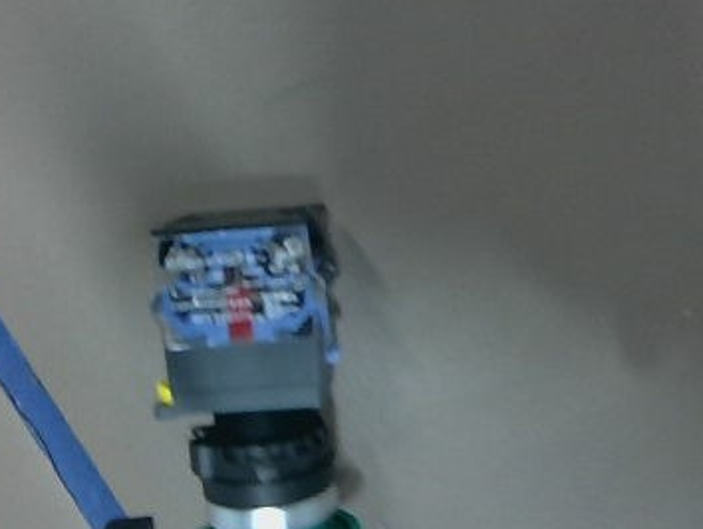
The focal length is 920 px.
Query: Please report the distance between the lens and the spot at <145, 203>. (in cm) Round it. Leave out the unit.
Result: 21
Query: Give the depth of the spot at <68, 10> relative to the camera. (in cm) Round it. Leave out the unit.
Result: 20
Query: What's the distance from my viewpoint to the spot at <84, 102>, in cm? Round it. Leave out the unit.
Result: 21
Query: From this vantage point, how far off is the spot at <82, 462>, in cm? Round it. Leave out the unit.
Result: 23
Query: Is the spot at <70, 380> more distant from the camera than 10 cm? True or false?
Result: True.
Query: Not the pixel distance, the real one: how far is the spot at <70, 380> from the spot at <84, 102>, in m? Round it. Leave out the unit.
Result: 0.07
